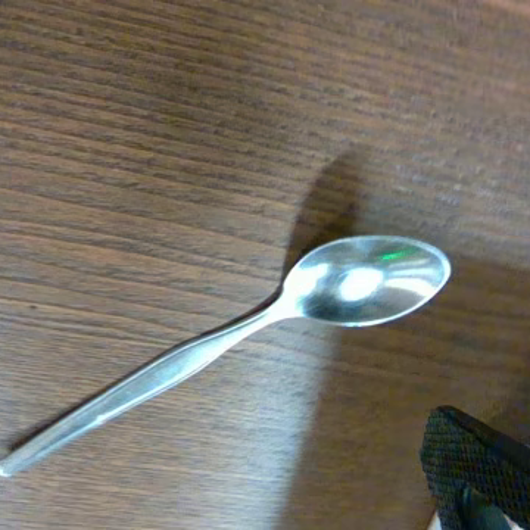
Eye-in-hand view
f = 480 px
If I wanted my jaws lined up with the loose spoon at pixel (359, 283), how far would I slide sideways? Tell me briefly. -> Just about 4.1 cm right.
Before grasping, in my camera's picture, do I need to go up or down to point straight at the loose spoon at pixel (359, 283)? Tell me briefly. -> Nudge it up.
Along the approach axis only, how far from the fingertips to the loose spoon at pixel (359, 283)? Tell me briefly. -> Estimated 3.7 cm.
